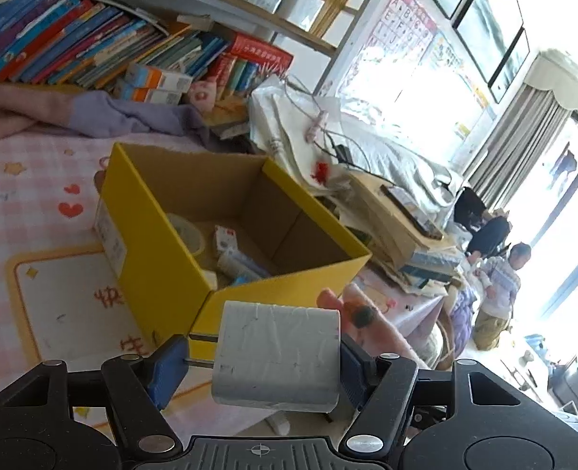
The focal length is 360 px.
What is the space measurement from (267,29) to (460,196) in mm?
2118

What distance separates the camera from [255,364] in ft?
0.397

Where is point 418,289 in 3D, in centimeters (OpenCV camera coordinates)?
(26.1, 10.7, 67.8)

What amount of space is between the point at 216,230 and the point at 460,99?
2.399 metres

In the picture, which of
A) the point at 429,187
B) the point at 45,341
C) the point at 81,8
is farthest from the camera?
the point at 429,187

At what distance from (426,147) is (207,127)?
205.5 cm

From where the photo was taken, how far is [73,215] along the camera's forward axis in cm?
37.9

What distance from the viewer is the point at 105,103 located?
1.785ft

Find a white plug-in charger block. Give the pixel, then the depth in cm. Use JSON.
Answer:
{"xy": [277, 357], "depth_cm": 12.4}

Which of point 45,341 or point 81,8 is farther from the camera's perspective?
point 81,8

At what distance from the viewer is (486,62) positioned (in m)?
2.074

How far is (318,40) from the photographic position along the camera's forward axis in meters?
0.848

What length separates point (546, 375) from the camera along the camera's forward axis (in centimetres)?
215.1

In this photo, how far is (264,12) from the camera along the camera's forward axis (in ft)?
2.231

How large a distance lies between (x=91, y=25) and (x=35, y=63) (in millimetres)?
131

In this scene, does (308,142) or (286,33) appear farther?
(286,33)

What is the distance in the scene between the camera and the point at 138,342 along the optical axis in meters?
0.297

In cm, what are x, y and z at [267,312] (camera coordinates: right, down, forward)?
(-0.8, 3.0, 13.5)
